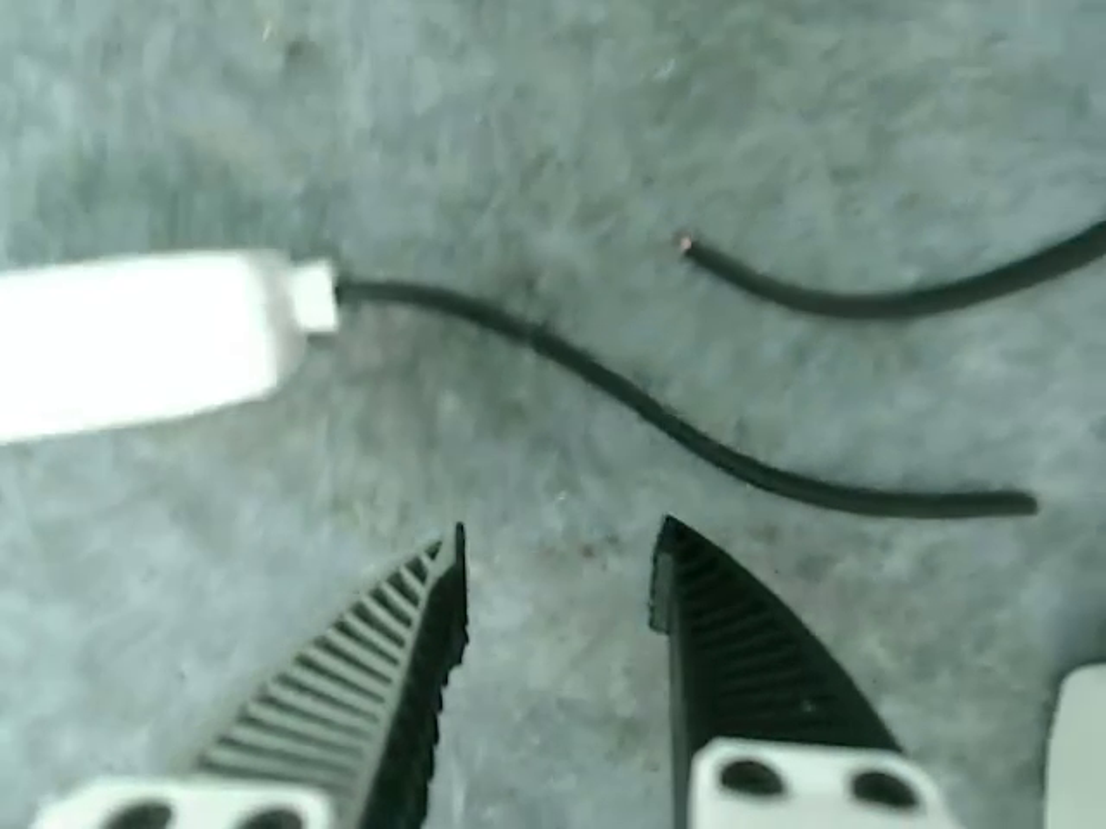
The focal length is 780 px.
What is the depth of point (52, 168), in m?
0.124
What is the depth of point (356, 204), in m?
0.127
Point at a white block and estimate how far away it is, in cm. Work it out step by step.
Pixel: (140, 346)
Endpoints: (153, 254), (174, 418)
Size in the image = sqrt((174 - 153)^2 + (418 - 254)^2) = 165 px
True size: about 2.2 cm
Depth = focal length * true size / size in the image = 780 * 2.2 / 165 = 10.4 cm
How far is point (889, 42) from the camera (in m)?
0.126
